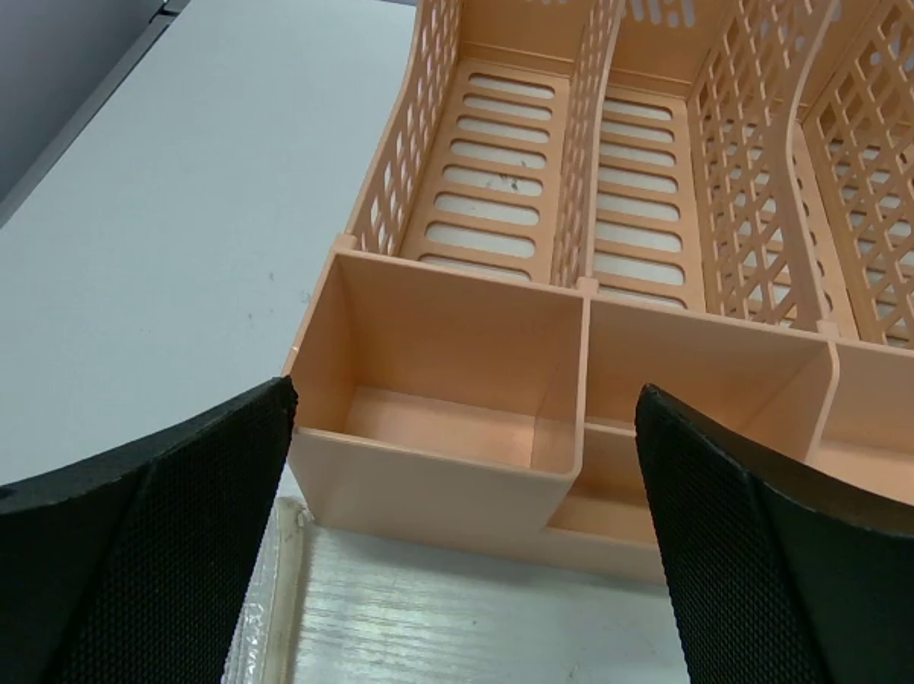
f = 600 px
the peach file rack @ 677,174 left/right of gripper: Right
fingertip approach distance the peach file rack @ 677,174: 21.7cm
